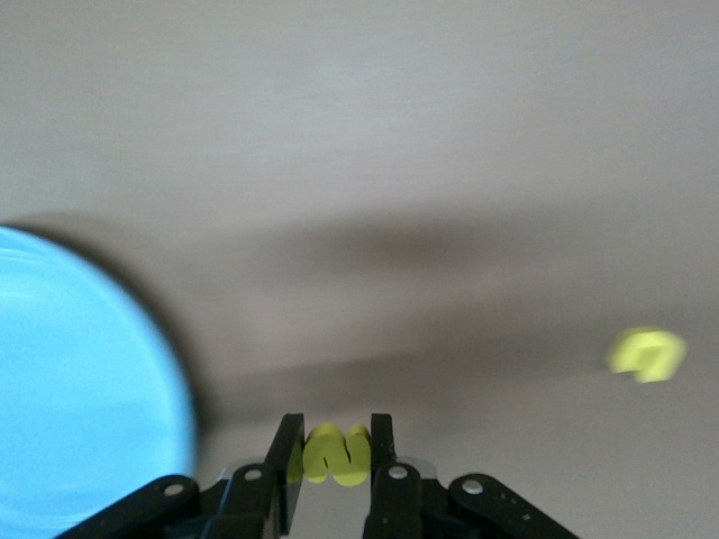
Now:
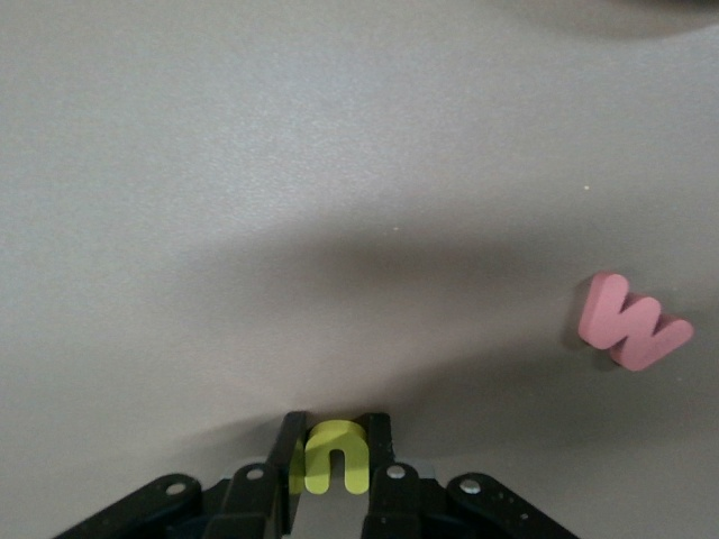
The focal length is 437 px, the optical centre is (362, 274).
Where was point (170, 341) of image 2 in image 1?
[558, 255]
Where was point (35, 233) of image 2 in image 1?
[482, 166]
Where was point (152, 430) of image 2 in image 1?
[527, 318]
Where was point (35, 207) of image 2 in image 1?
[487, 147]
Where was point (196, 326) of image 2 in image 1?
[580, 246]
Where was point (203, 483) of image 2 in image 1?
on the gripper
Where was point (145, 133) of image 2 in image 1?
[581, 102]
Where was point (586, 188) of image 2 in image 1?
out of view
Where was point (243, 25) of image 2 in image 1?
[675, 29]
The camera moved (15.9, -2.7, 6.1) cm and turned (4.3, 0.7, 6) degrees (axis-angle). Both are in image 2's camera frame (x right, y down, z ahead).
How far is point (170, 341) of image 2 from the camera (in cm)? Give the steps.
Same point in image 1: (558, 255)
Lens distortion: small
Without the rotation = (558, 255) rotated by (-4.3, -0.7, -6) degrees = (550, 268)
Parallax in x = 550 − 170 = 380 px
Pixels from centre = 550 − 362 = 188 px
Depth = (focal length × move right − pixels from centre × move ahead) / parallax = (437 × 15.9 − 188 × 6.1) / 380 = (6948.3 − 1146.8) / 380 = 5801.5 / 380 = 15.3 cm
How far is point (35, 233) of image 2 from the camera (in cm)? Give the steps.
Same point in image 1: (482, 166)
Lens distortion: small
Without the rotation = (482, 166) rotated by (-4.3, -0.7, -6) degrees = (464, 189)
Parallax in x = 464 − 35 = 429 px
Pixels from centre = 464 − 362 = 102 px
Depth = (focal length × move right − pixels from centre × move ahead) / parallax = (437 × 15.9 − 102 × 6.1) / 429 = (6948.3 − 622.2) / 429 = 6326.1 / 429 = 14.7 cm
